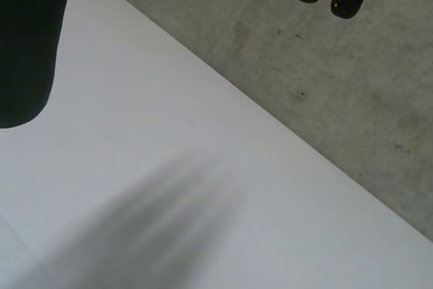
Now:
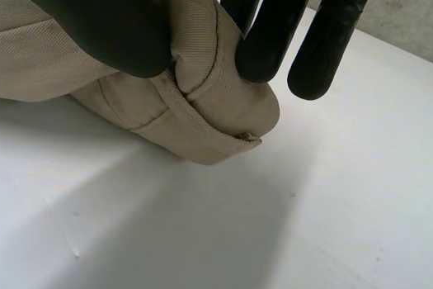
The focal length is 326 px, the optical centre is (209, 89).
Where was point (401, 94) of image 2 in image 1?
[266, 188]
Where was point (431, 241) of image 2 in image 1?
out of view
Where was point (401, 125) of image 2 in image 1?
[246, 221]
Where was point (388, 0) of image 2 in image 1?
[293, 92]
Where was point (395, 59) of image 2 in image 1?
[285, 146]
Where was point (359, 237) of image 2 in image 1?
out of view
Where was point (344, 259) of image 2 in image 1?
out of view
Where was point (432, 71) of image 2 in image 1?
[313, 162]
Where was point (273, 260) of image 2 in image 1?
out of view
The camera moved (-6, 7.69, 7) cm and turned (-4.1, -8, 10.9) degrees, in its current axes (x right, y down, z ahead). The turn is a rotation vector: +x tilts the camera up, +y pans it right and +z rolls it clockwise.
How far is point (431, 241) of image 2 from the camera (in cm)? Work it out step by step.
Same point in image 1: out of view, so can't triangulate
Depth by eye ≈ 18.3 cm
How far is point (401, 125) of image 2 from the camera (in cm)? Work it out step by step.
Same point in image 1: (246, 221)
Lens distortion: small
Without the rotation = (246, 221) rotated by (4.1, 8, -10.9) degrees = (314, 185)
Parallax in x = 314 − 401 = -87 px
Pixels from centre = 314 − 209 = 105 px
Depth = (focal length × move right − pixels from centre × move ahead) / parallax = (326 × (-6) − 105 × 7) / (-87) = (-1956 − 735) / (-87) = -2691 / (-87) = 30.9 cm
